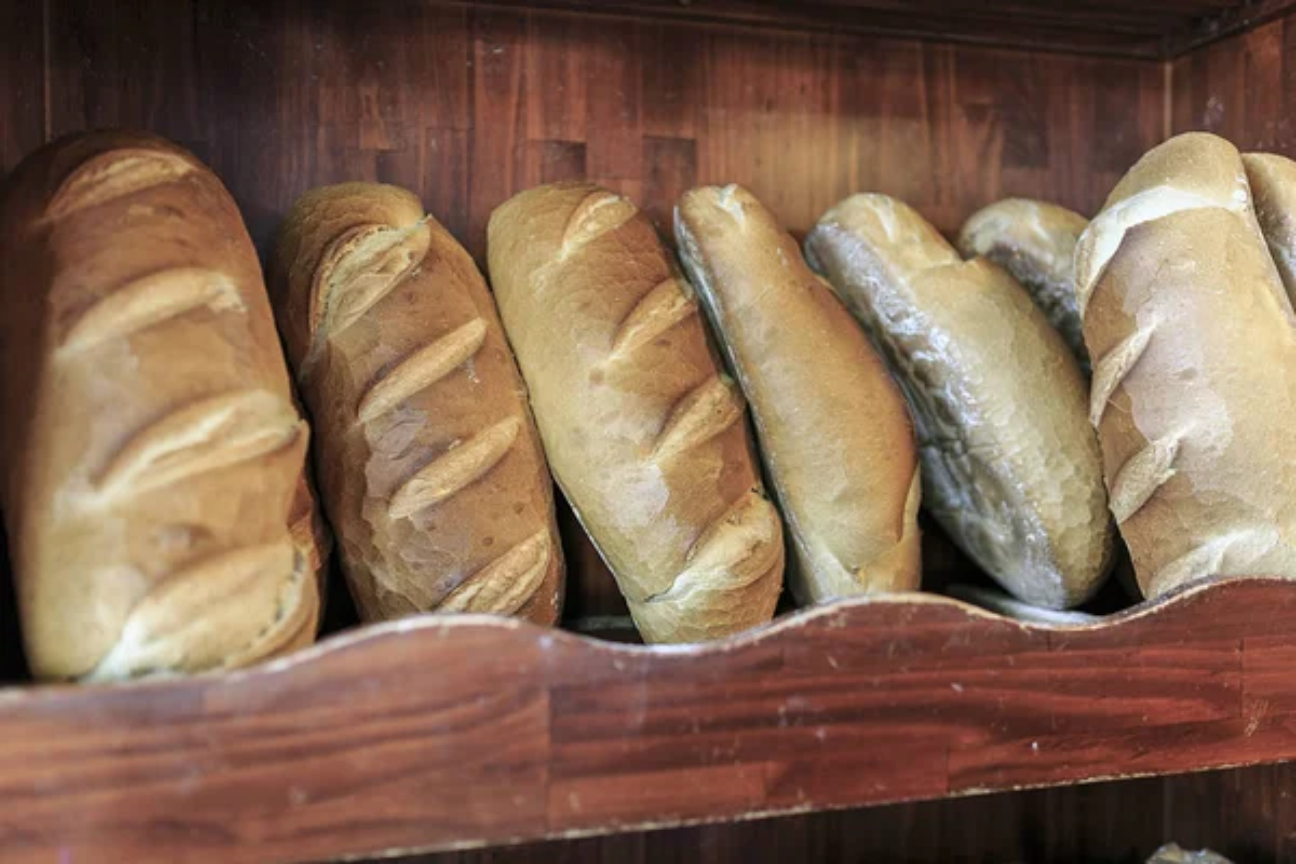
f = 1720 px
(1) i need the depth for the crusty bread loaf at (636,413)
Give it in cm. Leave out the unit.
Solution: 98.4
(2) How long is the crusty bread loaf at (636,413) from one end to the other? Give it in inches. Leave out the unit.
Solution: 11.0
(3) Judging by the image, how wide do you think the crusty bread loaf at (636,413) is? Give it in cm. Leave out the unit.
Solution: 11.1
